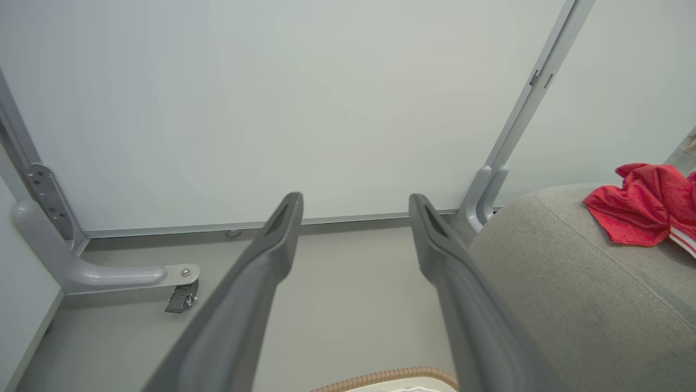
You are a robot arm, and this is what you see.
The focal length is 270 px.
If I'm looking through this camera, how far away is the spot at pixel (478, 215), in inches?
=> roughly 33.5in
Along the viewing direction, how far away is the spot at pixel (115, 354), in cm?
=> roughly 42.3cm
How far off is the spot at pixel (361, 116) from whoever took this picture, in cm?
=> roughly 55.1cm
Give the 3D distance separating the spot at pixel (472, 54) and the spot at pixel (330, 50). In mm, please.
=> roughly 302mm
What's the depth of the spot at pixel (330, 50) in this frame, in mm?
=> roughly 460mm
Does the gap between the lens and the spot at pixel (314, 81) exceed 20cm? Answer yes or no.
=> yes
